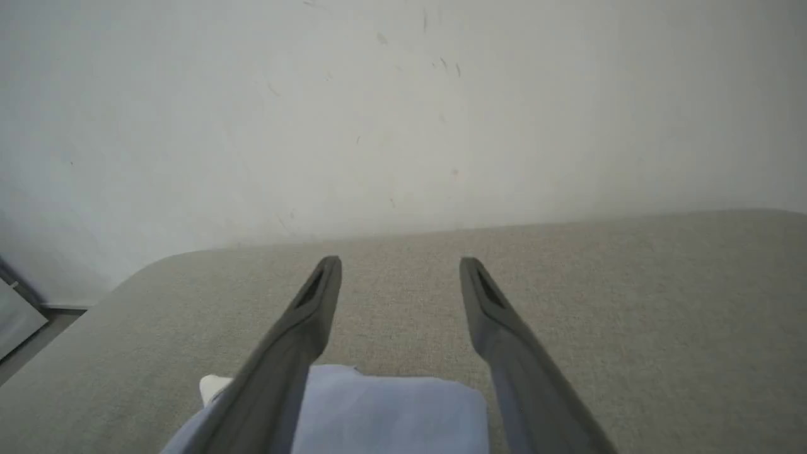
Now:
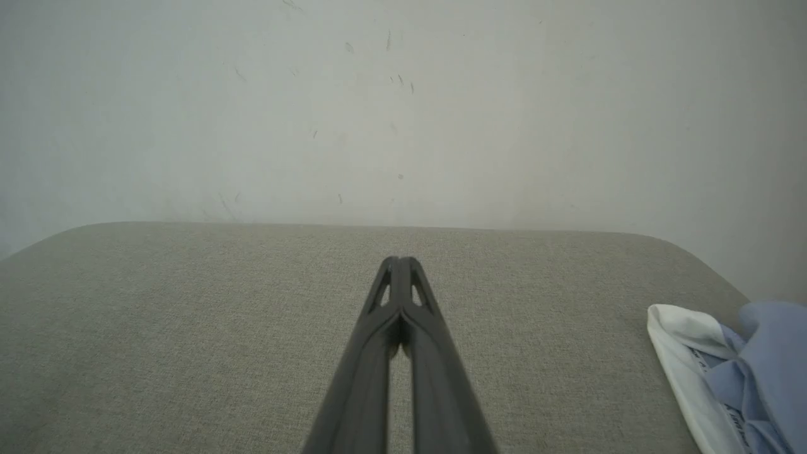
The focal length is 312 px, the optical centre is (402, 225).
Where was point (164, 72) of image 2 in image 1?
[203, 102]
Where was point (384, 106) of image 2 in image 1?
[428, 98]
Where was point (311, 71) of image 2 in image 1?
[344, 73]
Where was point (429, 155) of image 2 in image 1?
[487, 144]
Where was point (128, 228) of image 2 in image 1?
[197, 260]
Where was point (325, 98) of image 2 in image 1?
[362, 100]
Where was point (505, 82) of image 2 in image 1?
[574, 43]
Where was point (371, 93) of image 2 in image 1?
[412, 86]
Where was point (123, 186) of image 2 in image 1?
[190, 215]
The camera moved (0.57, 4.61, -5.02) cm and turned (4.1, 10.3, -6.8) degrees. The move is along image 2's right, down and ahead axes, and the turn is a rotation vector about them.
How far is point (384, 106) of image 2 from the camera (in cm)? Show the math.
In image 1: (428, 98)
Lens distortion: small
Without the rotation = (428, 98) rotated by (-4.1, -10.3, 6.8) degrees = (385, 124)
Parallax in y = 124 - 106 = 18 px
Pixels from centre = 124 - 225 = -101 px
Depth = (focal length · move down - pixels from centre · move ahead) / parallax = (312 · 4.61 - (-101) · (-5.02)) / 18 = (1438.32 - 507.02) / 18 = 931.3 / 18 = 51.7 cm
